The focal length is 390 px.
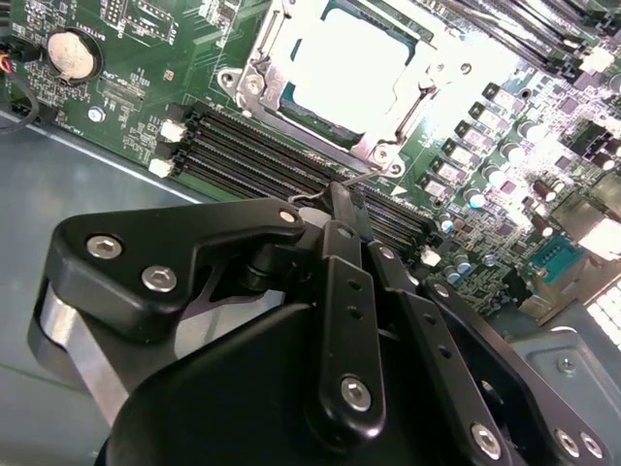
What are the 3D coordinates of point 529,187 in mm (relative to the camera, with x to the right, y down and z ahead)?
(117, -23, 203)

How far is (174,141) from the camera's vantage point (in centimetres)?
18.0

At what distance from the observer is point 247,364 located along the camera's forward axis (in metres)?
0.068

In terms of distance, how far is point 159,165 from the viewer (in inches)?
7.25

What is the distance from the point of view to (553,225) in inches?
8.42

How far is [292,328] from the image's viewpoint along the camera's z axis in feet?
0.266

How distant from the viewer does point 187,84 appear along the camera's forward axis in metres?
0.182

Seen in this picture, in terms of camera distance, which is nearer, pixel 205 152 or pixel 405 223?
pixel 205 152

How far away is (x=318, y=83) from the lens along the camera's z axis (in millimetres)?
171

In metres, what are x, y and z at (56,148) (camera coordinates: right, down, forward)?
(-0.124, -0.041, 0.187)

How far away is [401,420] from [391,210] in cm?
14.9

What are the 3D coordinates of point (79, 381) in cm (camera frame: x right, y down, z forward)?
(-4.6, 3.0, 7.6)

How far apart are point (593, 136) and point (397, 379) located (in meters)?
0.169

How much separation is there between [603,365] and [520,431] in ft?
0.430

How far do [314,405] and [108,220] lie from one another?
0.054m

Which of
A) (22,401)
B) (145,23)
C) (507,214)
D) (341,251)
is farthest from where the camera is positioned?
(22,401)

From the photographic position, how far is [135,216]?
83 mm

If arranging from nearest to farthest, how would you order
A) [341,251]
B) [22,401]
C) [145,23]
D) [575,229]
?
[341,251] → [145,23] → [575,229] → [22,401]

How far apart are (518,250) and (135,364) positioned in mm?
220

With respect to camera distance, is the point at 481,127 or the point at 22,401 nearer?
the point at 481,127

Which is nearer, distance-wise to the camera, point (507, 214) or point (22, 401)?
point (507, 214)

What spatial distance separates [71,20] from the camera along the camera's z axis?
0.169 metres

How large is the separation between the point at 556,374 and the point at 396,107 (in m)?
0.144
